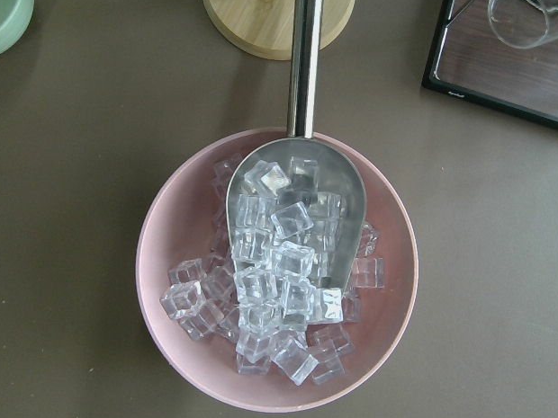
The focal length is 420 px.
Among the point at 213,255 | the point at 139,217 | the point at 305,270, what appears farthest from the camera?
the point at 139,217

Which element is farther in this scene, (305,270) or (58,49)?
(58,49)

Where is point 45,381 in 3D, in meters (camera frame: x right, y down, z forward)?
(-0.204, 0.151, 0.364)

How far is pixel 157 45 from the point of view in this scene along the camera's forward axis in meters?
0.393

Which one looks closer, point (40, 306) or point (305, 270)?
point (305, 270)

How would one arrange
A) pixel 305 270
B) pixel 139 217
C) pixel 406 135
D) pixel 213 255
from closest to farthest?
pixel 305 270, pixel 213 255, pixel 139 217, pixel 406 135

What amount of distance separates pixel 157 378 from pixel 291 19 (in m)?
0.353

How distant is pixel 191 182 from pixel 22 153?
180 millimetres

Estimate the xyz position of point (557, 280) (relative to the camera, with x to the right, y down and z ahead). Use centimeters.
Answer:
(27.5, 7.0, 40.8)

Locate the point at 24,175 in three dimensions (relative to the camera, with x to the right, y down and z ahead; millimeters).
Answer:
(-228, -30, 375)

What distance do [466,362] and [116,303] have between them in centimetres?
33.0

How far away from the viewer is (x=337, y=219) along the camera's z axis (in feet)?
0.993

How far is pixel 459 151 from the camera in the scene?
0.409m

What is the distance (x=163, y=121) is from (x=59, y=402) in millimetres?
265

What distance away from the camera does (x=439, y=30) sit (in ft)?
1.348

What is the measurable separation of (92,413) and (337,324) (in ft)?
0.755

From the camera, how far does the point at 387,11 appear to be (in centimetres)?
41.4

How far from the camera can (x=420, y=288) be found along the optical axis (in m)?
0.396

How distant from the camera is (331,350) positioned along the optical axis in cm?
30.8

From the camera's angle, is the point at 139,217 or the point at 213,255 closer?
the point at 213,255

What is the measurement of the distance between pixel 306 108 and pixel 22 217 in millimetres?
275

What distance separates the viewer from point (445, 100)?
0.412 meters

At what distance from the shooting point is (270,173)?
11.60 inches
